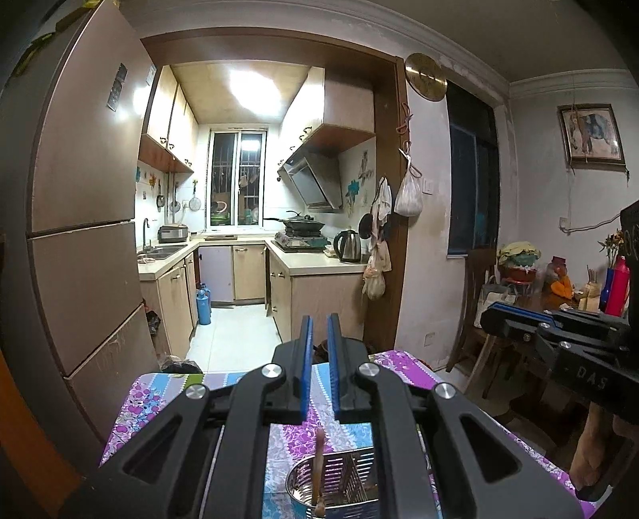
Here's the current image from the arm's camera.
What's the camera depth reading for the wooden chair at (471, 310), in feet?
4.9 feet
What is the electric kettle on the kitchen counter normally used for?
It is normally used for boiling water.
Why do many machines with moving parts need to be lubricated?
Lubrication reduces friction and wear between the parts that rub together.
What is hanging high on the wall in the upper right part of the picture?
It is a framed picture.
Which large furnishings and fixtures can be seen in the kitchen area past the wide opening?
There are wall cabinets, lower cabinets, countertops, a sink, a stove, a range hood and a window.
